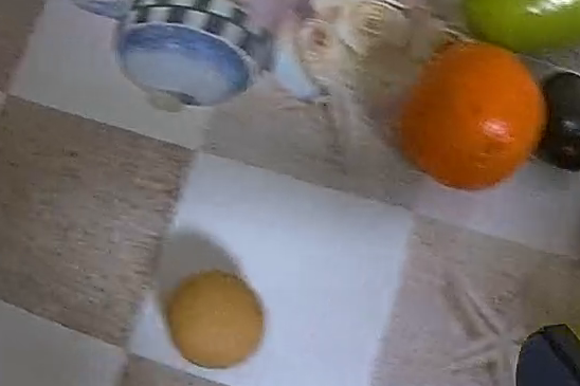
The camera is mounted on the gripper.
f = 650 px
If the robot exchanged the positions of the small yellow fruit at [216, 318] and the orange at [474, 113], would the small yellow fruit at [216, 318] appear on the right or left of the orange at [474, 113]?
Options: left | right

right

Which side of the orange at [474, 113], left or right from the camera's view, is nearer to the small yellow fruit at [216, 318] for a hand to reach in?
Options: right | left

left

